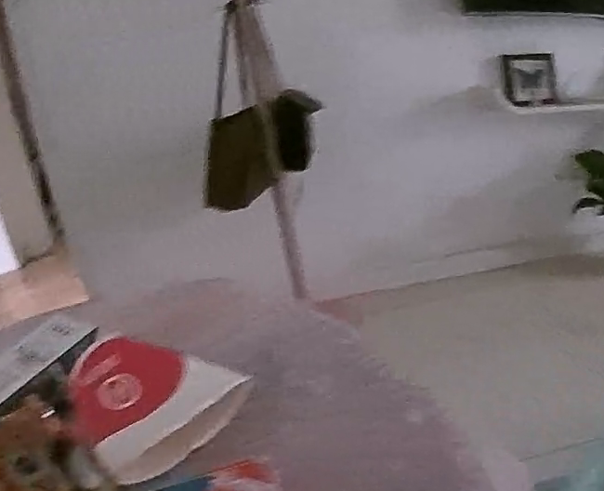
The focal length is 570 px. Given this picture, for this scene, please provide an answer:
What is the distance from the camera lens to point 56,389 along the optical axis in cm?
32.6

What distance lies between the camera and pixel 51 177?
1.732 m

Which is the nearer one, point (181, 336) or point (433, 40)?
point (181, 336)

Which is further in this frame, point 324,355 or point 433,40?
point 433,40

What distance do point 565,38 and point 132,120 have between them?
1.406 meters

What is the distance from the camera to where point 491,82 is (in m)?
1.736

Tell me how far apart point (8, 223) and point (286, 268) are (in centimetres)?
205.9

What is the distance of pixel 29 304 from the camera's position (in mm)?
2540

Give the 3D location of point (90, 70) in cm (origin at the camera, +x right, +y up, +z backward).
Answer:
(-63.8, 56.1, -162.1)

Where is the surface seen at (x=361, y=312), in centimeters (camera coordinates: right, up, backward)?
(19.2, -21.5, -182.6)

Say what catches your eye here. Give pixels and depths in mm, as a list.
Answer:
- yellow snack pack (8, 484): 220 mm
- red-and-white bag (147, 391): 283 mm
- hanging bag (256, 160): 1506 mm

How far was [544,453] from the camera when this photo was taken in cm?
111.9

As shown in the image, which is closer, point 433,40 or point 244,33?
point 244,33

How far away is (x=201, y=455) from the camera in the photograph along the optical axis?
0.893ft

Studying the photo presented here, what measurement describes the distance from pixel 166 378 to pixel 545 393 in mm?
1251

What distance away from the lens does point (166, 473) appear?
0.262 m

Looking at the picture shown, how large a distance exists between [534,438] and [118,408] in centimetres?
114.5

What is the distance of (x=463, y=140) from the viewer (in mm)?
1799
